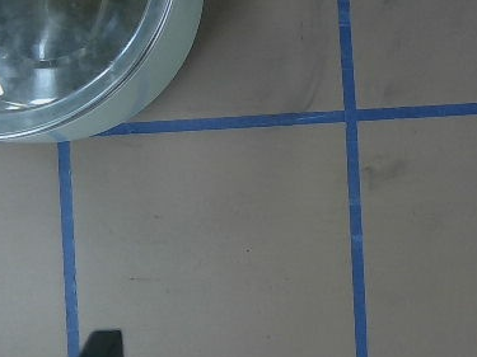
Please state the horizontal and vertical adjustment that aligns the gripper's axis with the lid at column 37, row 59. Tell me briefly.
Just 0.179 metres left and 0.078 metres up.

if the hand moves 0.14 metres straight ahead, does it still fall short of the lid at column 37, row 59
Yep

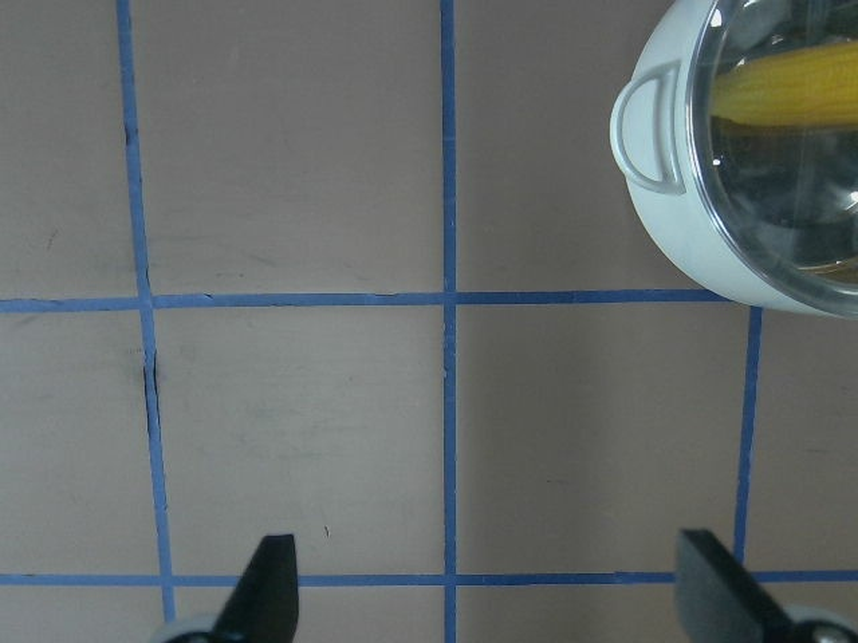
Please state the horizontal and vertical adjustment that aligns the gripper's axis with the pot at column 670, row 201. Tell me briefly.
Just 0.132 metres right and 0.108 metres up.

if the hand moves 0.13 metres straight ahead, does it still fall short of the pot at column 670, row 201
Yep

